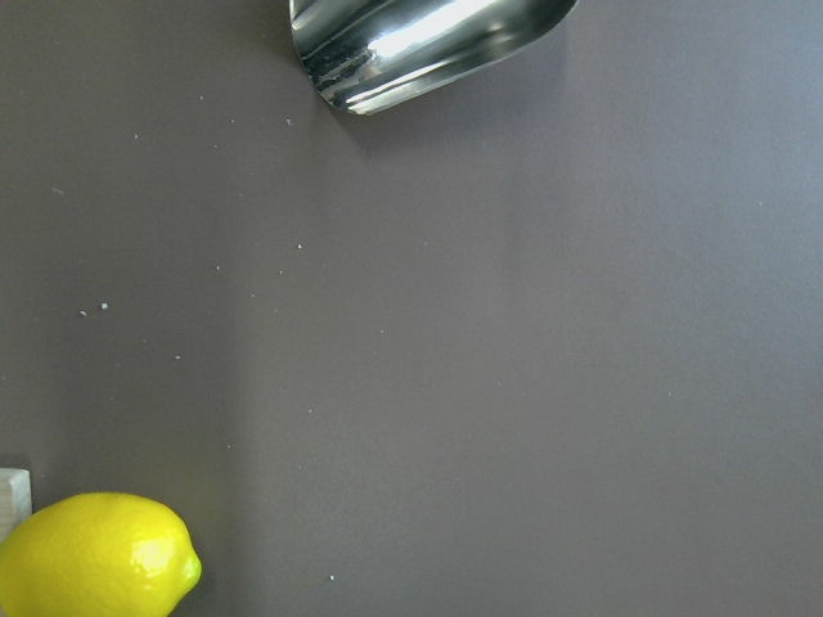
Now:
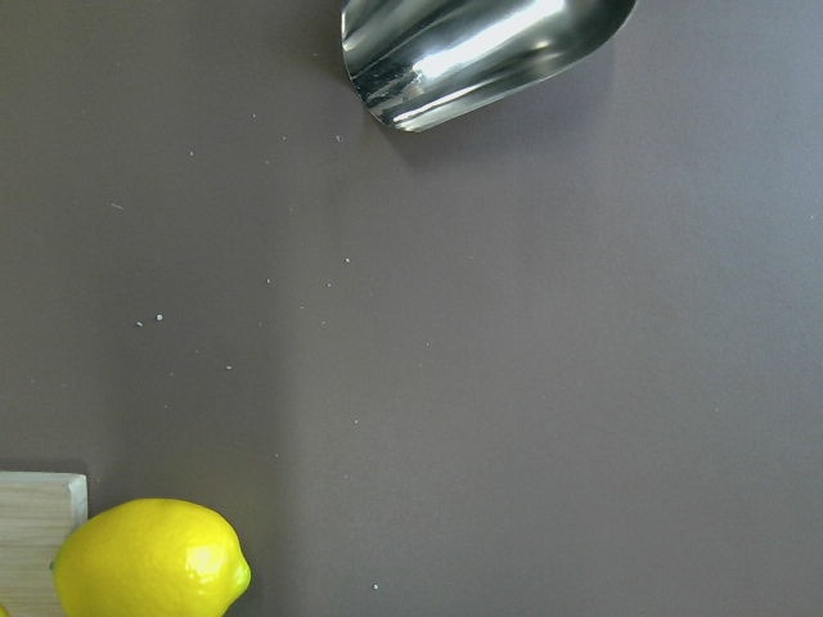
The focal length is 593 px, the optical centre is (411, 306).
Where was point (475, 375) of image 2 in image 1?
[430, 363]
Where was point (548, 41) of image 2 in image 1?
[502, 24]
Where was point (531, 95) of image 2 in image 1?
[485, 80]
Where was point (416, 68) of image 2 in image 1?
[370, 49]
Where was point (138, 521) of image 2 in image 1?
[81, 515]
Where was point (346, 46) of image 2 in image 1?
[295, 26]
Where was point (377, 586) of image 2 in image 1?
[333, 577]
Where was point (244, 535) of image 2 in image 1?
[195, 527]
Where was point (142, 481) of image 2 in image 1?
[88, 475]
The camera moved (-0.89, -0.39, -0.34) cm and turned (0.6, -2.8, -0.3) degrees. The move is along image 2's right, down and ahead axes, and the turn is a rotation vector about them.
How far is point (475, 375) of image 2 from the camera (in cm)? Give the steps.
In image 1: (430, 363)
Lens distortion: small
Without the rotation = (430, 363) rotated by (-0.6, 2.8, 0.3) degrees = (459, 370)
Parallax in x = 459 - 475 = -16 px
Pixels from centre = 459 - 411 = 48 px
Depth = (focal length × move right - pixels from centre × move ahead) / parallax = (593 × (-0.89) - 48 × (-0.34)) / (-16) = (-527.77 - (-16.32)) / (-16) = -511.45 / (-16) = 32.0 cm
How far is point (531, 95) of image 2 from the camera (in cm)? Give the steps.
In image 1: (485, 80)
Lens distortion: small
Without the rotation = (485, 80) rotated by (-0.6, 2.8, 0.3) degrees = (515, 86)
Parallax in x = 515 - 531 = -16 px
Pixels from centre = 515 - 411 = 104 px
Depth = (focal length × move right - pixels from centre × move ahead) / parallax = (593 × (-0.89) - 104 × (-0.34)) / (-16) = (-527.77 - (-35.36)) / (-16) = -492.41 / (-16) = 30.8 cm
